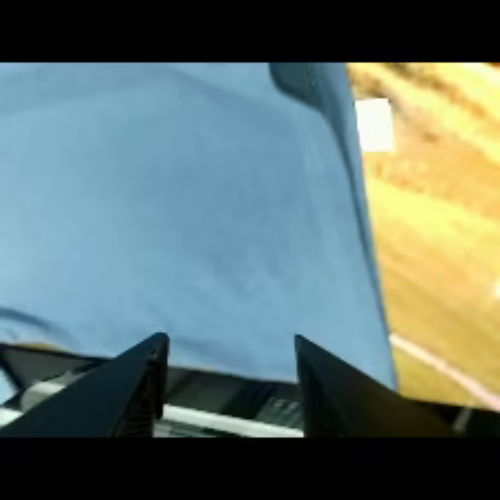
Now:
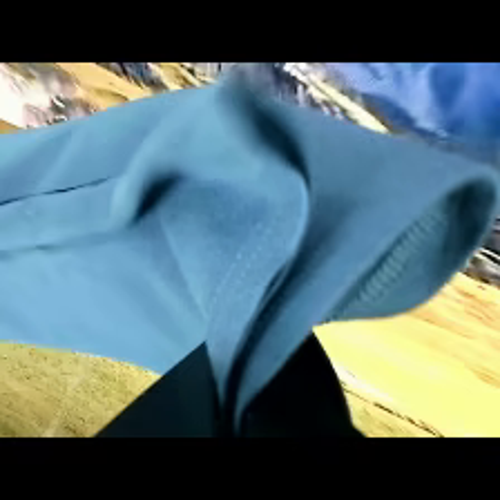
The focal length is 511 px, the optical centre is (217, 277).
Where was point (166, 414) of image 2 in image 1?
on the gripper
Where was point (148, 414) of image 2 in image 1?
on the gripper
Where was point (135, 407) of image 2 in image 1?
on the gripper
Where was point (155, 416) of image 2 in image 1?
on the gripper
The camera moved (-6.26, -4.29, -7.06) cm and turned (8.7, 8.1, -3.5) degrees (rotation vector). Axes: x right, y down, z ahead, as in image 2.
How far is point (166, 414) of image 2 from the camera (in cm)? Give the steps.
Match in image 1: it moves with the camera, so can't triangulate
Depth: about 10.6 cm
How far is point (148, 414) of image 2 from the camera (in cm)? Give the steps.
Match in image 1: it moves with the camera, so can't triangulate
Depth: about 10.7 cm
